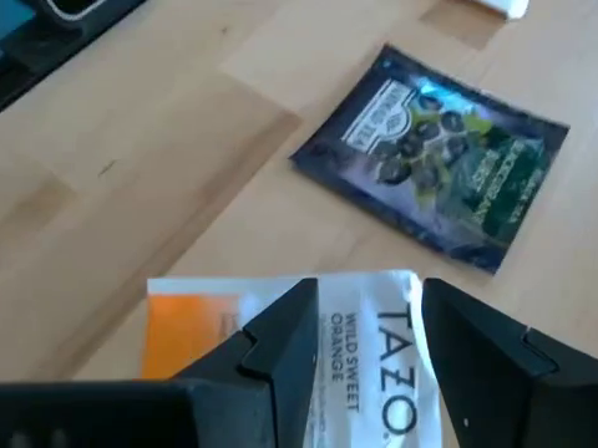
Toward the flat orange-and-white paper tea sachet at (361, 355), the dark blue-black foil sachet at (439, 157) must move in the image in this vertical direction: down.
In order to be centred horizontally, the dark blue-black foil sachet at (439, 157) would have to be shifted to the left.
